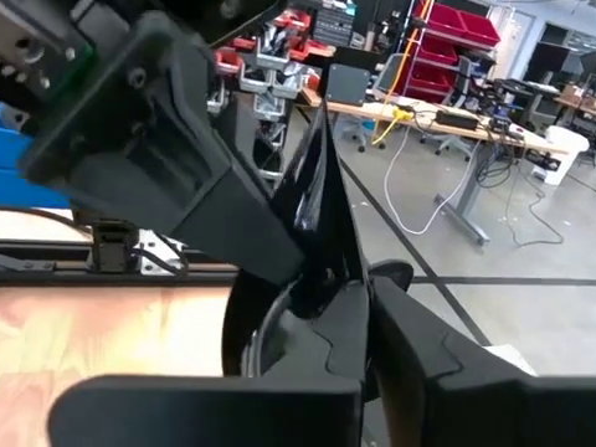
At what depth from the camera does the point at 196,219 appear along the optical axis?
125mm

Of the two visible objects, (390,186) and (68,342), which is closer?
(68,342)

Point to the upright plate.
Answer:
(320, 186)

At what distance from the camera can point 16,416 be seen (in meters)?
0.369

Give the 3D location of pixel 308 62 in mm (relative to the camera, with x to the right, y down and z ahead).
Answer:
(62, -889, 2225)

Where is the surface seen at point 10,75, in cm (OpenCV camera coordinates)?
(-7.6, -3.9, 11.1)

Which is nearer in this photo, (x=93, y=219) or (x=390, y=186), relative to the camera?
(x=93, y=219)

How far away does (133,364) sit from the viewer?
439mm

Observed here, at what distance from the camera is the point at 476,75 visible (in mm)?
4542

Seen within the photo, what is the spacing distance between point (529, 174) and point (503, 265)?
2.589 metres

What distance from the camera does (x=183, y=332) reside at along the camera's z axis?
491mm

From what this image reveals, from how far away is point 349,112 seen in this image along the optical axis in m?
2.146

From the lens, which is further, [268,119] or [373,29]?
[373,29]

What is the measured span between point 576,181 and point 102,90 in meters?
5.862

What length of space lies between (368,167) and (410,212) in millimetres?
879

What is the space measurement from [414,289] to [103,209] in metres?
2.185

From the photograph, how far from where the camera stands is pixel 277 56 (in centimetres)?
200.0

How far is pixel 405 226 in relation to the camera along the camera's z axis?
2815 mm
